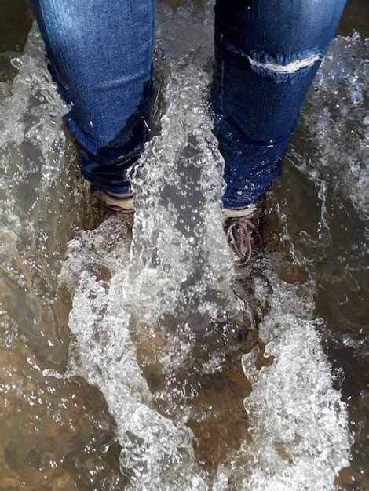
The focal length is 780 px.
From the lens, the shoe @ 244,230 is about 146.9 cm away.
